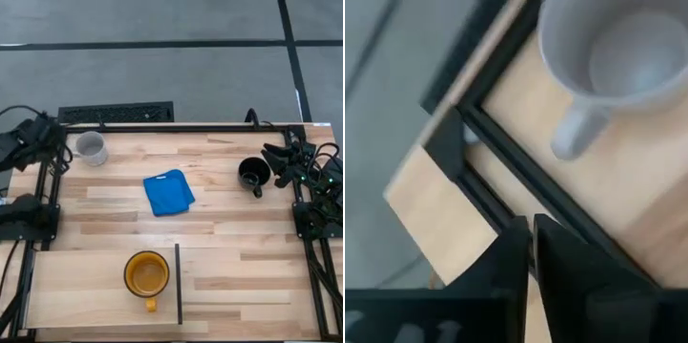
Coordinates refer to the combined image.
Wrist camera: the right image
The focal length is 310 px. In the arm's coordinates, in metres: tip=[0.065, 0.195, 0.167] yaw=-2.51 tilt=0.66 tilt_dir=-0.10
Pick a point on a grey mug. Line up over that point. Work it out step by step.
Grey mug: pixel (624, 47)
Where the gripper would land: (618, 209)
Offset right in the image ≈ 0.011 m
Offset up in the image ≈ 0.140 m
Image right, in the arm's axes = (cos(yaw), sin(yaw)) = (cos(-2.51), sin(-2.51)) = (-0.807, -0.590)
Image up, in the arm's axes = (-sin(yaw), cos(yaw)) = (0.590, -0.807)
Move = offset right × image right + offset up × image up = 0.011 × (-0.807, -0.590) + 0.140 × (0.590, -0.807) = (0.074, -0.119) m
New position = tip + move = (0.065, 0.195) + (0.074, -0.119) = (0.139, 0.076) m
Distance to move = √(0.074² + (-0.119)²) = 0.140 m
Lined up before the move (within 0.02 m)? 0.140 ≥ 0.02, so no
